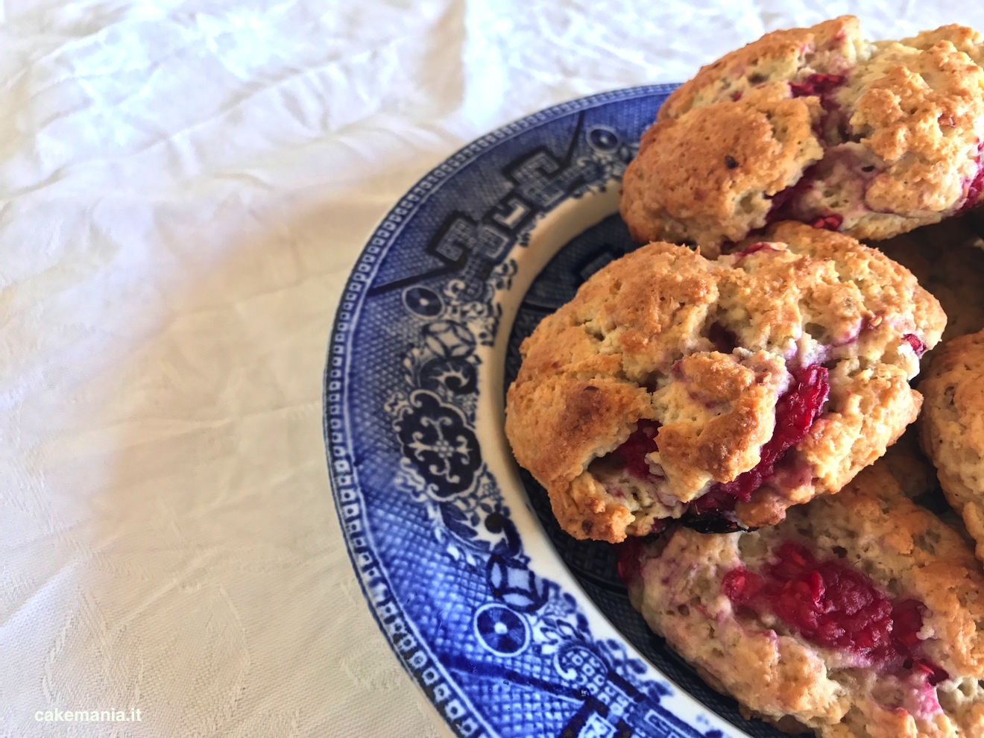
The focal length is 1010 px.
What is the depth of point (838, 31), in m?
0.201
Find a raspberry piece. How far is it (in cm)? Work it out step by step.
Position in the image: (836, 608)
Edges: (733, 569), (947, 675)
Size in the image = √((947 − 733)² + (675 − 569)²) = 239 px
Actual size ≈ 4.0 cm
Depth = focal length × actual size / size in the image = 1010 × 4.0 / 239 = 16.9 cm
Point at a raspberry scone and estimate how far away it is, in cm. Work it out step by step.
Position in the image: (718, 382)
Edges: (512, 446), (943, 314)
Size in the image = √((943 − 512)² + (446 − 314)²) = 451 px
Actual size ≈ 7.7 cm
Depth = focal length × actual size / size in the image = 1010 × 7.7 / 451 = 17.2 cm
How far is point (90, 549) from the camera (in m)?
0.209
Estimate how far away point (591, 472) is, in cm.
17.5
